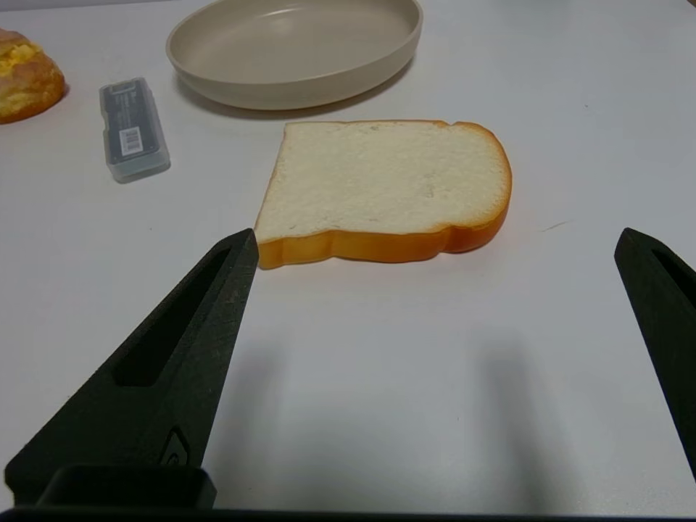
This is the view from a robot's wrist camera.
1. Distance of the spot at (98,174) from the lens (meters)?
0.337 meters
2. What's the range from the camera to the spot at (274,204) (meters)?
0.259 meters
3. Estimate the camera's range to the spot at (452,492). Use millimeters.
167 millimeters
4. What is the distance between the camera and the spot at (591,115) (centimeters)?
32.7 centimeters
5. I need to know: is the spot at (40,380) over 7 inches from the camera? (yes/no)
yes
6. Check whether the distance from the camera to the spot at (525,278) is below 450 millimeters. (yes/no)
yes
